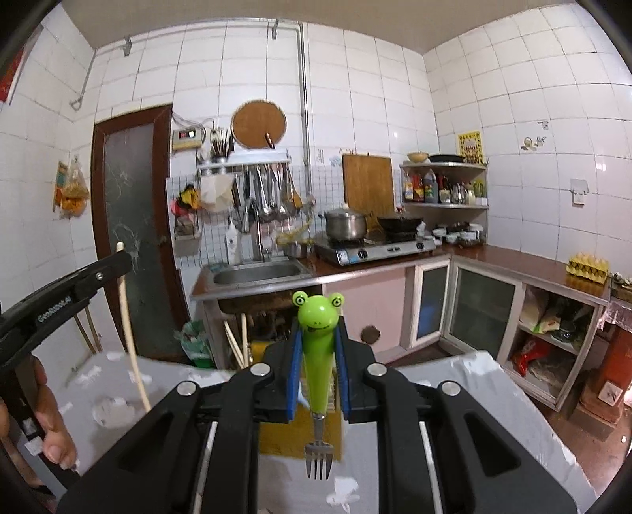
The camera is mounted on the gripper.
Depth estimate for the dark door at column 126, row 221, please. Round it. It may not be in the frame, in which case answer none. 1.2 metres
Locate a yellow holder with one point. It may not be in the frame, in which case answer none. column 292, row 435
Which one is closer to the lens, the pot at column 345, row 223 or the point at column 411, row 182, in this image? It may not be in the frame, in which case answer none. The pot at column 345, row 223
